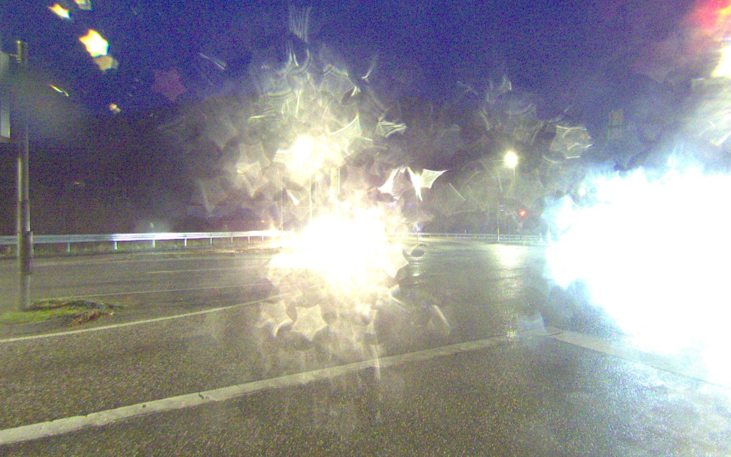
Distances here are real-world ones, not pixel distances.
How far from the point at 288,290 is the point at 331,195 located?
428 inches

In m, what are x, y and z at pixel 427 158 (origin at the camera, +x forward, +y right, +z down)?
(25.15, 3.52, -3.84)

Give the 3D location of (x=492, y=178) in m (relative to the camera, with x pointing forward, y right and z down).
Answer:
(34.83, 10.01, -3.83)

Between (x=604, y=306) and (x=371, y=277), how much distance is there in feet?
15.2

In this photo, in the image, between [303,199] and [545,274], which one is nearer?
[545,274]

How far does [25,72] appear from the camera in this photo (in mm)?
6057

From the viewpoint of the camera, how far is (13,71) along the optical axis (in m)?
5.75

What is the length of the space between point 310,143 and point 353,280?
36.7 ft

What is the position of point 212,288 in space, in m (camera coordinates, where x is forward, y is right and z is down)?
(8.38, -2.94, 1.10)

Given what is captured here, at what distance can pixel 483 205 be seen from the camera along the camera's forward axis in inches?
1386

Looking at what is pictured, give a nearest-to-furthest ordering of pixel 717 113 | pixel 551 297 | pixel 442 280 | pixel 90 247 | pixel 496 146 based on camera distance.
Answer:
pixel 551 297 → pixel 442 280 → pixel 717 113 → pixel 90 247 → pixel 496 146

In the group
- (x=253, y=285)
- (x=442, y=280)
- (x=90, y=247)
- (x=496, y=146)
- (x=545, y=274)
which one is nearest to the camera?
(x=253, y=285)

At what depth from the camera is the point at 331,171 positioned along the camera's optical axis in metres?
19.0

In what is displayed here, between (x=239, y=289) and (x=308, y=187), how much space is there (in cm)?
1156

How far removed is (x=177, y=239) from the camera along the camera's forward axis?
78.4ft

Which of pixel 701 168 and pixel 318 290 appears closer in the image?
pixel 318 290

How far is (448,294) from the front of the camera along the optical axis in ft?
27.5

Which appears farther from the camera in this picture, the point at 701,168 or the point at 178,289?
the point at 701,168

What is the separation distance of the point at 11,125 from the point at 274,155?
13.4 m

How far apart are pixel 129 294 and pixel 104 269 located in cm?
423

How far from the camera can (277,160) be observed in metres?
19.3

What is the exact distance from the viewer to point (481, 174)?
115 feet

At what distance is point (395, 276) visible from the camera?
10.3 m
